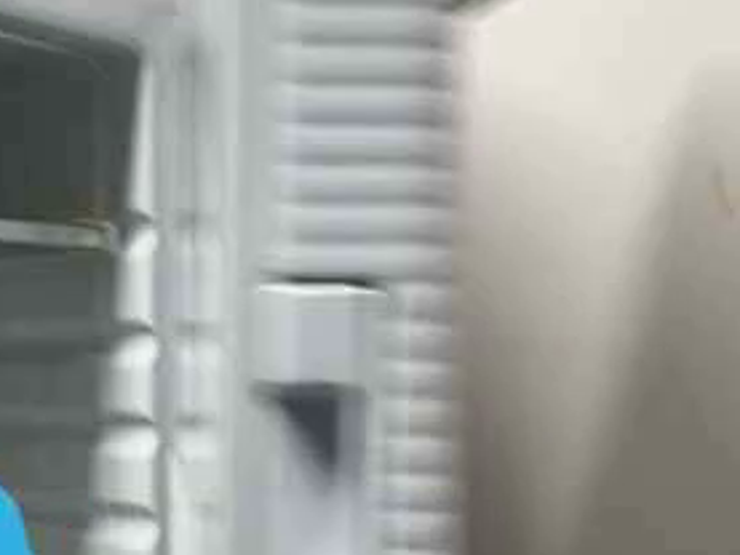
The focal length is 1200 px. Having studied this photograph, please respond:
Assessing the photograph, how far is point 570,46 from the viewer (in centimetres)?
52.2

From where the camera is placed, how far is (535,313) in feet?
1.702

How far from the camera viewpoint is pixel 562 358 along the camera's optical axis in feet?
1.673

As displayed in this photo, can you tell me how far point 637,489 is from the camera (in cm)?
48.4

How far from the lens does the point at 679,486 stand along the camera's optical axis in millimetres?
473

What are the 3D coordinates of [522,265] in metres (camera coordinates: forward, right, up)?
(0.525, 0.063, 0.004)

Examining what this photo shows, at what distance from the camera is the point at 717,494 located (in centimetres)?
46.5

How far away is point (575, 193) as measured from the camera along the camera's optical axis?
0.513 metres

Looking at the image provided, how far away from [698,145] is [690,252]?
0.040 meters

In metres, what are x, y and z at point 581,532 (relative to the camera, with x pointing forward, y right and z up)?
(0.497, 0.085, -0.103)

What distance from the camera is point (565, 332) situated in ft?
1.674

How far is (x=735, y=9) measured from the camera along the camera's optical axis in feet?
1.580

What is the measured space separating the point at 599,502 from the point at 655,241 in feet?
0.344

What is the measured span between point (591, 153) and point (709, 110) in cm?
4.8

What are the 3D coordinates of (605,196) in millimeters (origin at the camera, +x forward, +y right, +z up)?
(506, 92, 31)
